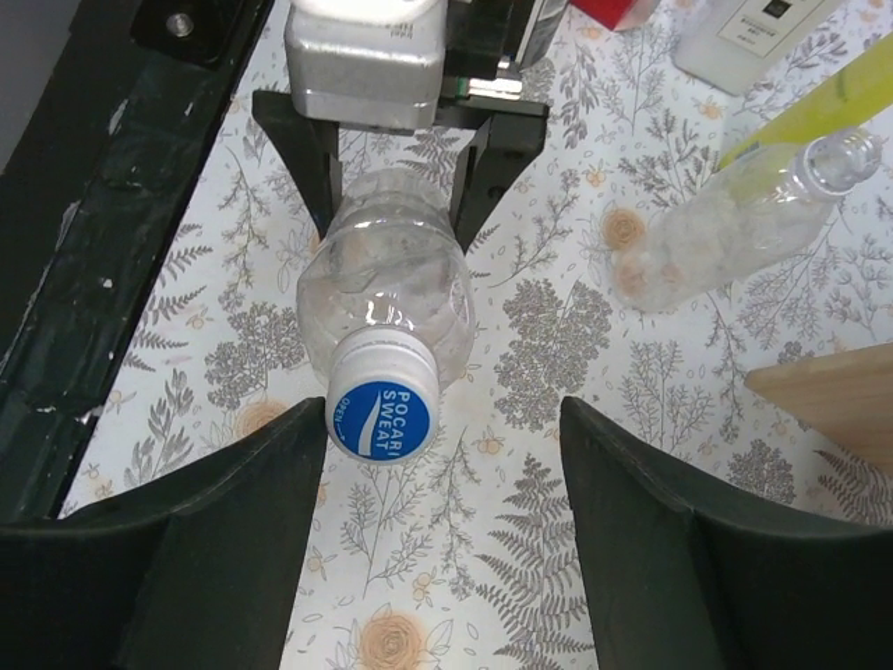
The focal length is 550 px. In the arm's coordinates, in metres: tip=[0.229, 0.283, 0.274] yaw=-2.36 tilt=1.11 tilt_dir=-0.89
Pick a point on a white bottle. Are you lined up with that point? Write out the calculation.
White bottle: at (385, 313)
Spot straight below the gripper: (441, 411)
Error right in the picture ≈ -0.016 m
Error up in the picture ≈ 0.030 m
Picture right, in the arm's axes = (cos(yaw), sin(yaw)) = (cos(-2.36), sin(-2.36)) = (-0.710, -0.704)
Picture up, in the arm's axes = (-sin(yaw), cos(yaw)) = (0.704, -0.710)
Move = error right × picture right + error up × picture up = -0.016 × (-0.710, -0.704) + 0.030 × (0.704, -0.710) = (0.032, -0.010) m
New position = tip + move = (0.229, 0.283) + (0.032, -0.010) = (0.261, 0.273) m
Length of the move = √(0.032² + (-0.010)²) = 0.034 m
Lined up (within 0.02 m)? 0.034 ≥ 0.02, so no
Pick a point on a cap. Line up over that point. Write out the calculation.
Cap: at (383, 404)
Spot straight below the gripper: (441, 411)
Error right in the picture ≈ -0.016 m
Error up in the picture ≈ 0.001 m
Picture right, in the arm's axes = (cos(yaw), sin(yaw)) = (cos(-2.36), sin(-2.36)) = (-0.710, -0.704)
Picture up, in the arm's axes = (-sin(yaw), cos(yaw)) = (0.704, -0.710)
Move = error right × picture right + error up × picture up = -0.016 × (-0.710, -0.704) + 0.001 × (0.704, -0.710) = (0.012, 0.011) m
New position = tip + move = (0.229, 0.283) + (0.012, 0.011) = (0.241, 0.294) m
Length of the move = √(0.012² + 0.011²) = 0.016 m
Lined up before the move (within 0.02 m)? 0.016 < 0.02, so yes
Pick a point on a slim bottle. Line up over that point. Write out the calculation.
Slim bottle: at (761, 210)
Spot straight below the gripper: (441, 411)
Error right in the picture ≈ 0.189 m
Error up in the picture ≈ 0.120 m
Picture right, in the arm's axes = (cos(yaw), sin(yaw)) = (cos(-2.36), sin(-2.36)) = (-0.710, -0.704)
Picture up, in the arm's axes = (-sin(yaw), cos(yaw)) = (0.704, -0.710)
Move = error right × picture right + error up × picture up = 0.189 × (-0.710, -0.704) + 0.120 × (0.704, -0.710) = (-0.050, -0.218) m
New position = tip + move = (0.229, 0.283) + (-0.050, -0.218) = (0.179, 0.065) m
Length of the move = √((-0.050)² + (-0.218)²) = 0.224 m
Lined up before the move (within 0.02 m)? 0.224 ≥ 0.02, so no
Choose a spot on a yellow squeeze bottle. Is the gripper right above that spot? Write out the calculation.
Yellow squeeze bottle: at (857, 94)
Spot straight below the gripper: (441, 411)
Error right in the picture ≈ 0.299 m
Error up in the picture ≈ 0.226 m
Picture right, in the arm's axes = (cos(yaw), sin(yaw)) = (cos(-2.36), sin(-2.36)) = (-0.710, -0.704)
Picture up, in the arm's axes = (-sin(yaw), cos(yaw)) = (0.704, -0.710)
Move = error right × picture right + error up × picture up = 0.299 × (-0.710, -0.704) + 0.226 × (0.704, -0.710) = (-0.053, -0.371) m
New position = tip + move = (0.229, 0.283) + (-0.053, -0.371) = (0.176, -0.088) m
Length of the move = √((-0.053)² + (-0.371)²) = 0.375 m
Lined up (within 0.02 m)? 0.375 ≥ 0.02, so no
